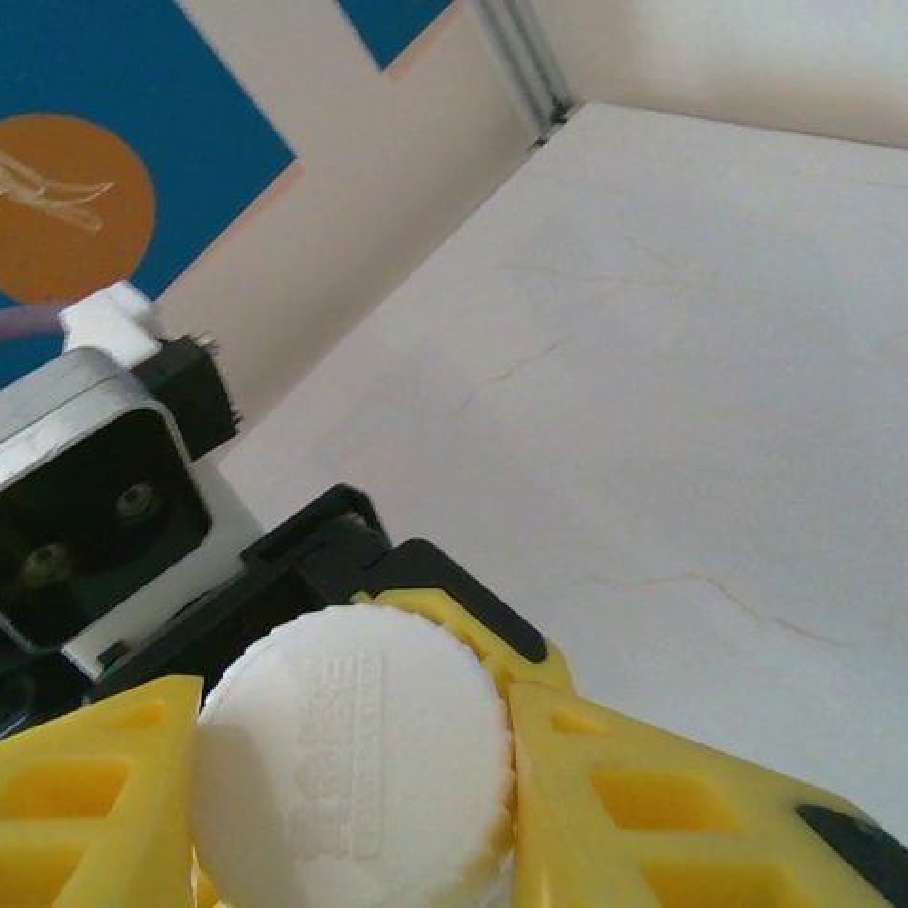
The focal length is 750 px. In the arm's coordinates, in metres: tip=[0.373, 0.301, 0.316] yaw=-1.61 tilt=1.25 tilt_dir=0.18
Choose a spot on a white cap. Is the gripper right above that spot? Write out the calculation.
White cap: pixel (354, 742)
Spot straight below the gripper: (358, 719)
Error right in the picture: about 0.005 m
Error up in the picture: about -0.008 m
Picture right, in the arm's axes = (cos(yaw), sin(yaw)) = (cos(-1.61), sin(-1.61)) = (-0.039, -0.999)
Picture up, in the arm's axes = (-sin(yaw), cos(yaw)) = (0.999, -0.039)
Move = error right * picture right + error up * picture up = 0.005 * (-0.039, -0.999) + (-0.008) * (0.999, -0.039) = (-0.008, -0.005) m
Goal = tip + move = (0.373, 0.301) + (-0.008, -0.005) = (0.365, 0.296) m
Length of the move = sqrt((-0.008)^2 + (-0.005)^2) = 0.009 m
Lined up (within 0.02 m)? 0.009 < 0.02, so yes
